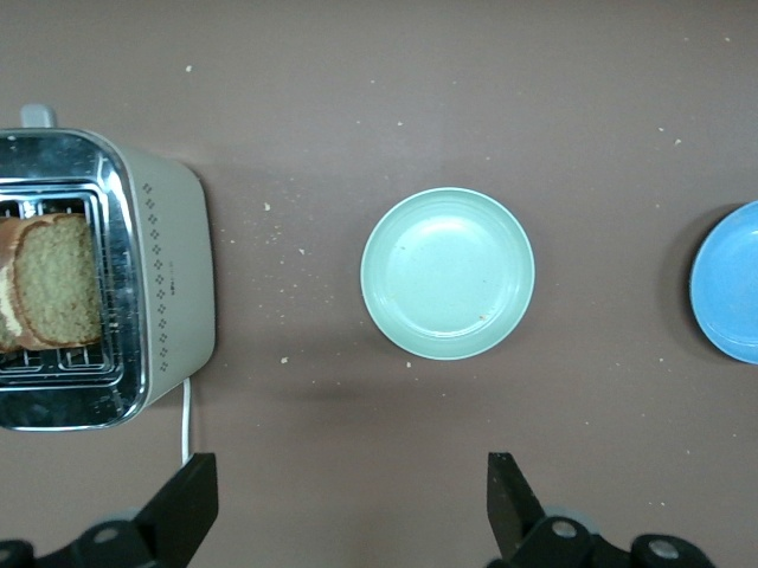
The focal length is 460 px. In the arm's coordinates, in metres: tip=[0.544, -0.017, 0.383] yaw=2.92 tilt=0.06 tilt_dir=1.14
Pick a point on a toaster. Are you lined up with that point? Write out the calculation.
Toaster: at (140, 201)
Where the gripper would land: (378, 294)
Offset right in the image ≈ -0.191 m
Offset up in the image ≈ 0.106 m
Image right, in the arm's axes = (cos(yaw), sin(yaw)) = (cos(2.92), sin(2.92)) = (-0.976, 0.220)
Image up, in the arm's axes = (-sin(yaw), cos(yaw)) = (-0.220, -0.976)
Move = offset right · image right + offset up · image up = -0.191 · (-0.976, 0.220) + 0.106 · (-0.220, -0.976) = (0.163, -0.145) m
Target = tip + move = (0.544, -0.017) + (0.163, -0.145) = (0.707, -0.162) m
Length of the move = √(0.163² + (-0.145)²) = 0.218 m
Lined up (within 0.02 m)? 0.218 ≥ 0.02, so no
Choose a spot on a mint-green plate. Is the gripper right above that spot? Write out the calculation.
Mint-green plate: at (448, 259)
Where the gripper would land: (378, 294)
Offset right in the image ≈ 0.082 m
Offset up in the image ≈ 0.039 m
Image right, in the arm's axes = (cos(yaw), sin(yaw)) = (cos(2.92), sin(2.92)) = (-0.976, 0.220)
Image up, in the arm's axes = (-sin(yaw), cos(yaw)) = (-0.220, -0.976)
Move = offset right · image right + offset up · image up = 0.082 · (-0.976, 0.220) + 0.039 · (-0.220, -0.976) = (-0.089, -0.020) m
Target = tip + move = (0.544, -0.017) + (-0.089, -0.020) = (0.455, -0.037) m
Length of the move = √((-0.089)² + (-0.020)²) = 0.091 m
Lined up (within 0.02 m)? 0.091 ≥ 0.02, so no
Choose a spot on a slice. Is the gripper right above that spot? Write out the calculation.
Slice: at (49, 275)
Where the gripper would land: (378, 294)
Offset right in the image ≈ -0.246 m
Offset up in the image ≈ 0.050 m
Image right, in the arm's axes = (cos(yaw), sin(yaw)) = (cos(2.92), sin(2.92)) = (-0.976, 0.220)
Image up, in the arm's axes = (-sin(yaw), cos(yaw)) = (-0.220, -0.976)
Move = offset right · image right + offset up · image up = -0.246 · (-0.976, 0.220) + 0.050 · (-0.220, -0.976) = (0.229, -0.103) m
Target = tip + move = (0.544, -0.017) + (0.229, -0.103) = (0.773, -0.120) m
Length of the move = √(0.229² + (-0.103)²) = 0.251 m
Lined up (within 0.02 m)? 0.251 ≥ 0.02, so no
